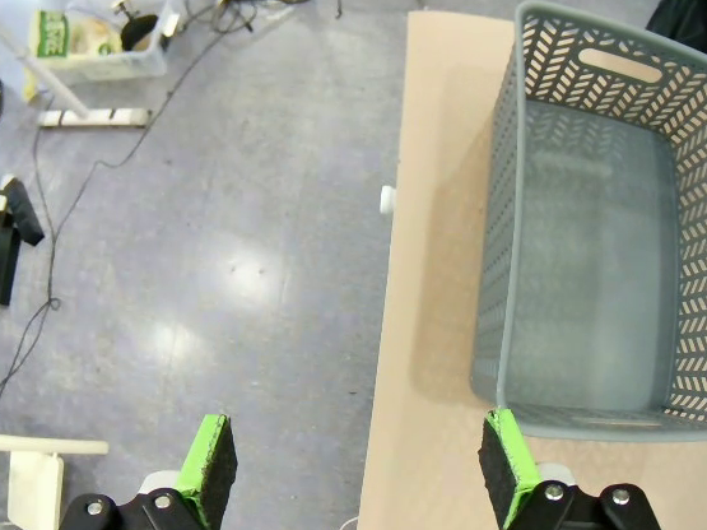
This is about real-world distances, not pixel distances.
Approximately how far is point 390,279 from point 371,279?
0.881 meters

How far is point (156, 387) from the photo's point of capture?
4.014ft

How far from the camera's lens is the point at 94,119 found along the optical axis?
1.387 m

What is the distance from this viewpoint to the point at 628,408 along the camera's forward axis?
1.137 feet

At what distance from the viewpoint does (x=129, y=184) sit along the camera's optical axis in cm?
136.3

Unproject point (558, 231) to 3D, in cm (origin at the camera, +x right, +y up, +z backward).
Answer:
(18.0, 3.0, -37.9)

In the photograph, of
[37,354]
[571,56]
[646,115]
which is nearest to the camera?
[571,56]

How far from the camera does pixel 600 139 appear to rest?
1.295 ft

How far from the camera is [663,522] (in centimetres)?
32.2

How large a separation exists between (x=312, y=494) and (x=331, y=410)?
0.800 ft

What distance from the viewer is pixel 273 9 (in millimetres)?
1477

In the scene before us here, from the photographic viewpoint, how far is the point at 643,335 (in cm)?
35.8

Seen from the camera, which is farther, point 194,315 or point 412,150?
point 194,315

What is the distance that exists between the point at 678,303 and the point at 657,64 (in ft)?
0.718

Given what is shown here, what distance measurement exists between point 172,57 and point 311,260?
0.924 metres

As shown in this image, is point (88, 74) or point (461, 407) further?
point (88, 74)

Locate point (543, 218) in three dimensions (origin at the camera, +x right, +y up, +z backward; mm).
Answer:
(167, 41, -382)
